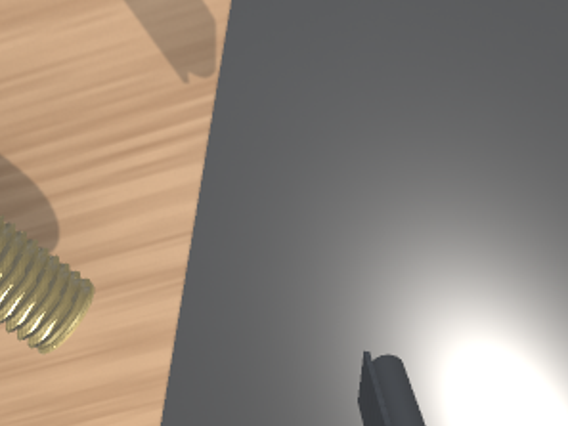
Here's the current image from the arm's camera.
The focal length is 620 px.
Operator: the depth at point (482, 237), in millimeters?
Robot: Maybe 168 mm.
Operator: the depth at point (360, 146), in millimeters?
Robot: Maybe 149 mm.
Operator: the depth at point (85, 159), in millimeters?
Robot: Maybe 142 mm.
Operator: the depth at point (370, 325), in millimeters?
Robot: Maybe 179 mm.
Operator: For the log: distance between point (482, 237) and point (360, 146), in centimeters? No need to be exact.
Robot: Somewhere around 4 cm.
